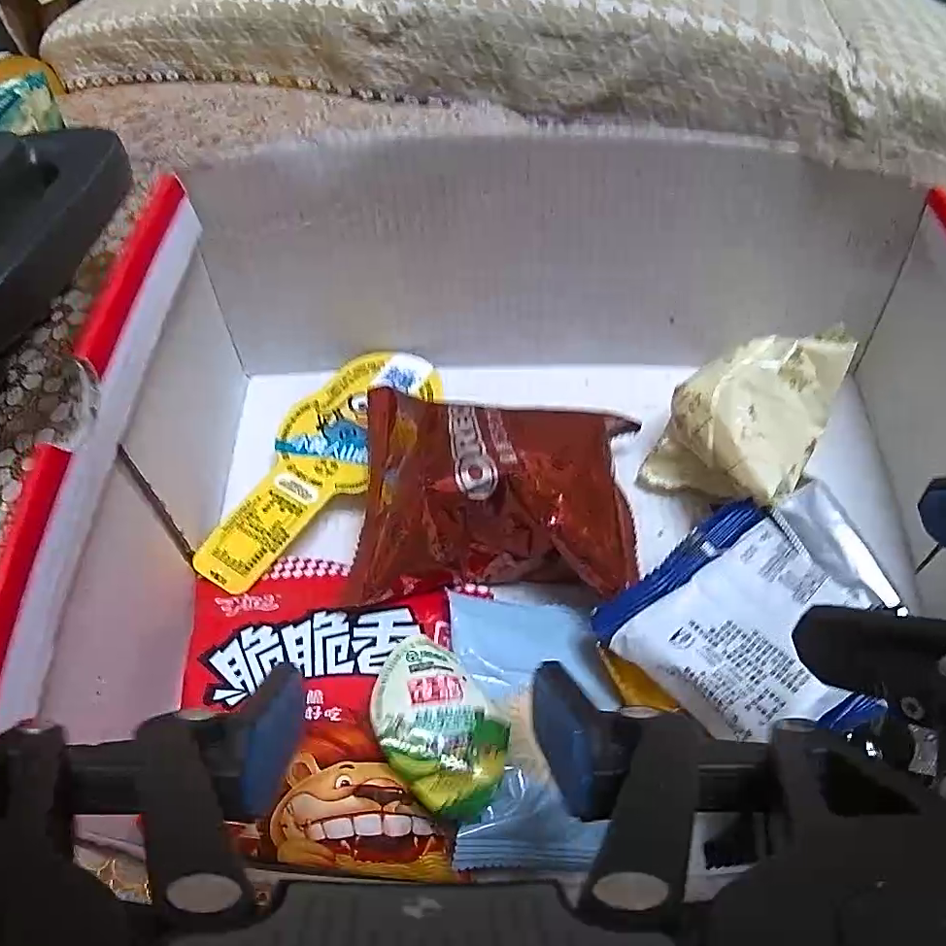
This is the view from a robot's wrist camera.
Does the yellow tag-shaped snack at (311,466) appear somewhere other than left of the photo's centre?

No.

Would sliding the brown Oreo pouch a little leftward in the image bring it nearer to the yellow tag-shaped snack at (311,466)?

Yes.

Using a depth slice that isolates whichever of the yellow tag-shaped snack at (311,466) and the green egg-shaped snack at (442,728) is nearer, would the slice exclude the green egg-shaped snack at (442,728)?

No.

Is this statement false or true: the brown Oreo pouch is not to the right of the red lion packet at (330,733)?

False.

